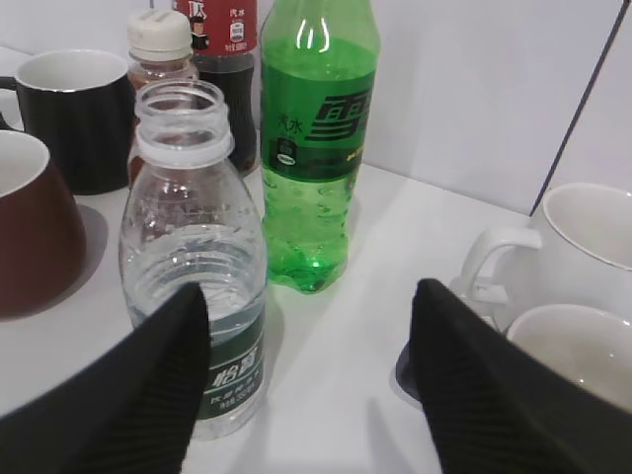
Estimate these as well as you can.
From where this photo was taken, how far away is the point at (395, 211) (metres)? ~0.392 metres.
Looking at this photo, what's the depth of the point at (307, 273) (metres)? ~0.307 metres.
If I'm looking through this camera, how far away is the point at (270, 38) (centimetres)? ~23.0 centimetres.
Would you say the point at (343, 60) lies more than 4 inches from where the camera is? Yes.
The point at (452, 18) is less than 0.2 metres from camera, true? No.
